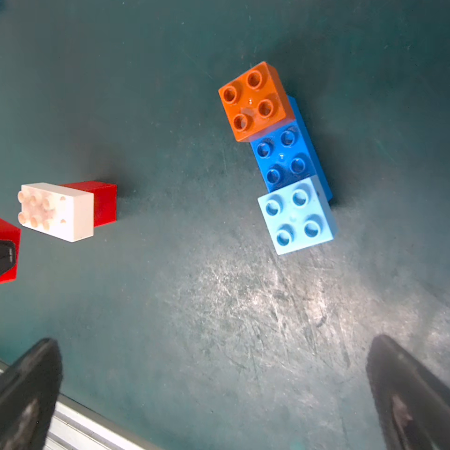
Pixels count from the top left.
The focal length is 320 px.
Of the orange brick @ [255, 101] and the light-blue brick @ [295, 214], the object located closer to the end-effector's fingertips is the light-blue brick.
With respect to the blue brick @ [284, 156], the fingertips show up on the left side of the frame.
